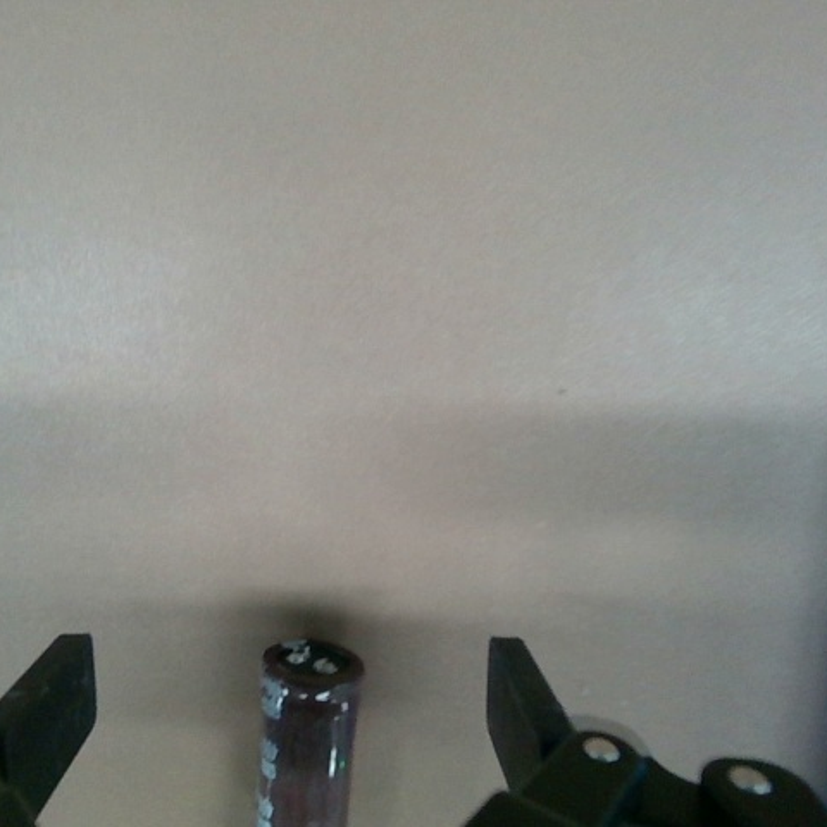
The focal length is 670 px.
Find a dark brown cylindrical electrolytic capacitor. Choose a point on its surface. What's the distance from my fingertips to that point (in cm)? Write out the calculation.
Where the fingertips would meet: at (290, 673), depth ~ 16.4 cm
Dark brown cylindrical electrolytic capacitor: at (310, 676), depth ~ 18.1 cm
Forward = object depth - fingertip depth = 18.1 - 16.4 = 1.7 cm
Right of the fingertips ~ 0.4 cm
Down from the fingertips ~ 0.7 cm
Total distance = sqrt(forward**2 + right**2 + down**2) = sqrt(1.7**2 + 0.4**2 + 0.7**2) = 1.9 cm
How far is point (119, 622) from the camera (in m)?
0.21
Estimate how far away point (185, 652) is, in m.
0.21
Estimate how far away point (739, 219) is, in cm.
18.9
